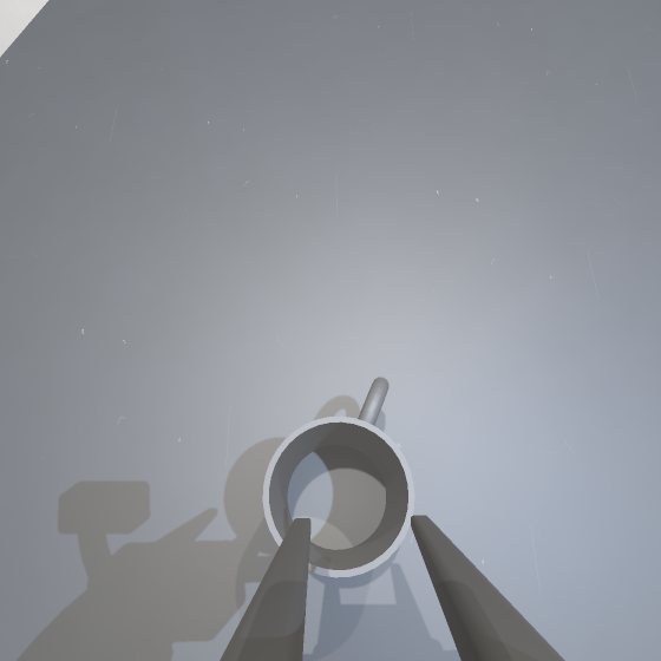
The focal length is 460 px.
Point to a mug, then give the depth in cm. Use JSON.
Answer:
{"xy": [342, 490], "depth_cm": 31.9}

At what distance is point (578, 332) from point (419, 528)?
285mm

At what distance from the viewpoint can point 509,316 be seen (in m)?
0.368

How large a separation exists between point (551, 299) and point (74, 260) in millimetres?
393

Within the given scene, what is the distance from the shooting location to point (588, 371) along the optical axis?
0.352 metres

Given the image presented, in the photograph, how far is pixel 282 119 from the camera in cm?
43.9

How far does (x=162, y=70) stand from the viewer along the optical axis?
46.1 cm

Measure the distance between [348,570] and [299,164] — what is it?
1.100 ft

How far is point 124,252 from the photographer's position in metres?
0.390

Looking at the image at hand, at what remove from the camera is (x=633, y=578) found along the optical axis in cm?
30.3

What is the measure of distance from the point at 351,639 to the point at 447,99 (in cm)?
45.5

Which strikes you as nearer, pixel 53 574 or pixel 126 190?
pixel 53 574

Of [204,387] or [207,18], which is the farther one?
[207,18]

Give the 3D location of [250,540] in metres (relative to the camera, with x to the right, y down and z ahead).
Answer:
(-0.054, 0.141, 0.312)

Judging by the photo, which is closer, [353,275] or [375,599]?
[375,599]

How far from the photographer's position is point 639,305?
1.217 feet

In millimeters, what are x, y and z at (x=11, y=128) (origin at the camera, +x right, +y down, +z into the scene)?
(-301, -191, 437)

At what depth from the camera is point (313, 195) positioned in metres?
0.409
